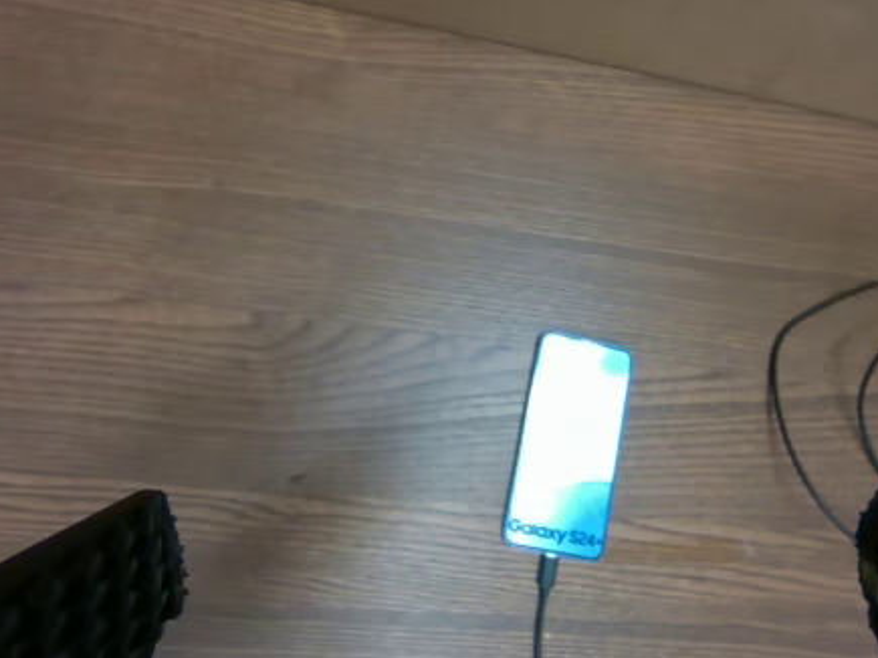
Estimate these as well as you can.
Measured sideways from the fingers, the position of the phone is 5.3 cm right.
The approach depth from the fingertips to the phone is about 33.3 cm.
